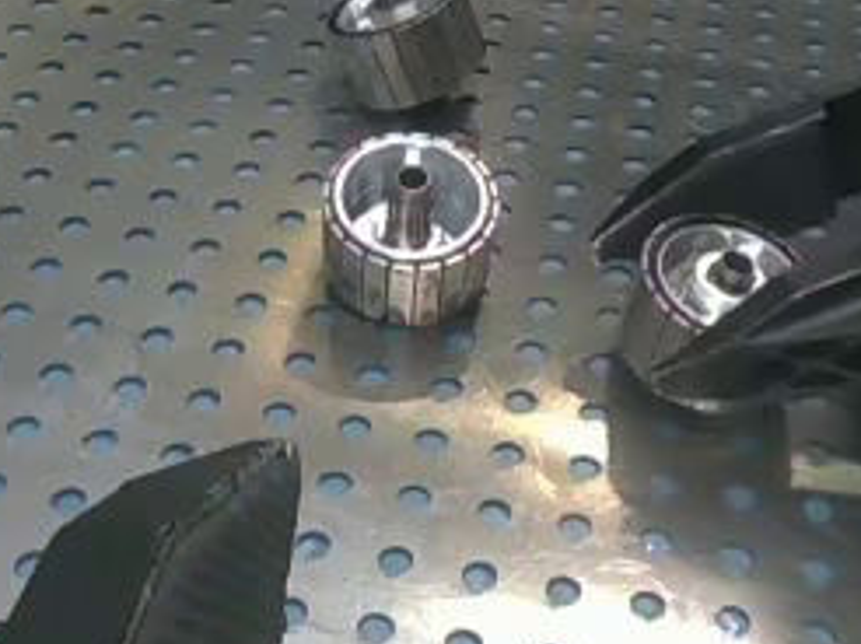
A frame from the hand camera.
gripper opening for the shiny ribbed metal roller near x=411, y=204 - 3 centimeters
